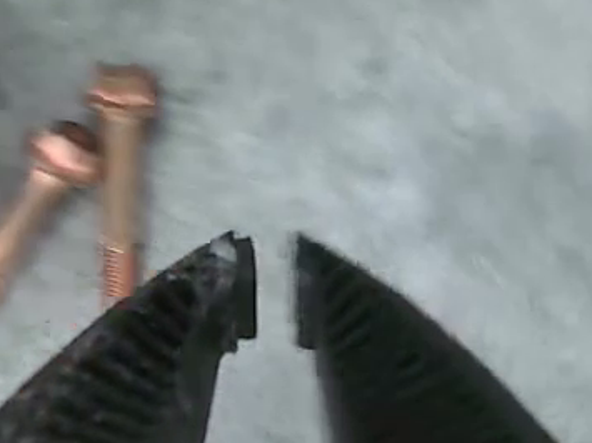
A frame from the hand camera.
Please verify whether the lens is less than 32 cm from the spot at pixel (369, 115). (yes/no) yes
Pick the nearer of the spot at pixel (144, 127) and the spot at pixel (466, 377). the spot at pixel (466, 377)
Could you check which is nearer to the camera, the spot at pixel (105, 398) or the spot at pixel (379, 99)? the spot at pixel (105, 398)
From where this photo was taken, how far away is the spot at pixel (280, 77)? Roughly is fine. 20 cm
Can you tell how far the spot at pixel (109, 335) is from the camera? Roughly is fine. 11 cm
